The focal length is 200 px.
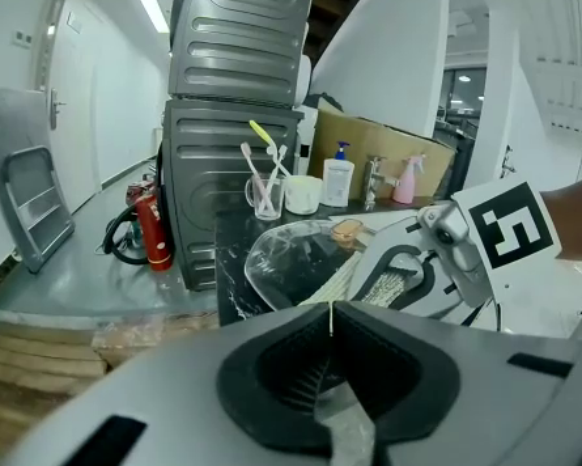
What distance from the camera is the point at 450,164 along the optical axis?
1320mm

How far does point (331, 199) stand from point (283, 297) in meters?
0.414

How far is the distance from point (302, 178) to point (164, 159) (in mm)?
528

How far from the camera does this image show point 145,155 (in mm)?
3142

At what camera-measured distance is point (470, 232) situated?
0.116 meters

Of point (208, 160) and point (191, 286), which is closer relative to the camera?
point (208, 160)

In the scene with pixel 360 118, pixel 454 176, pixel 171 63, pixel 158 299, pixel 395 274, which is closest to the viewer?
pixel 395 274

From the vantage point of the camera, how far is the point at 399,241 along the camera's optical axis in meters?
0.173

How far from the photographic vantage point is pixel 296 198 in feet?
1.652

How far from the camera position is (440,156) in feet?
2.363

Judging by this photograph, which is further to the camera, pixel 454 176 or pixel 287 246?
pixel 454 176

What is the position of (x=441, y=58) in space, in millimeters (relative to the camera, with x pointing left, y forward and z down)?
(-893, 707, -1070)

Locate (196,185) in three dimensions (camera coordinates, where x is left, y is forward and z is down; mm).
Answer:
(371, 737, -177)

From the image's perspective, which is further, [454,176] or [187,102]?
[454,176]

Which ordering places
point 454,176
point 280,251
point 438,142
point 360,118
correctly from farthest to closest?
point 454,176, point 360,118, point 438,142, point 280,251

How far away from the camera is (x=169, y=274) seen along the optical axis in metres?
1.085

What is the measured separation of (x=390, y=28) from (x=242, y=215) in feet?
5.814

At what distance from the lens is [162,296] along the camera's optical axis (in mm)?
952

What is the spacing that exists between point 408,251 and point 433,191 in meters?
0.988

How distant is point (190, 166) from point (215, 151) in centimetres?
11.1

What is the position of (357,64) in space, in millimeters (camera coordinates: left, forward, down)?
(-551, 1321, -1505)

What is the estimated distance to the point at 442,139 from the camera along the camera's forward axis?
113.2cm

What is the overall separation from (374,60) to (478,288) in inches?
71.75
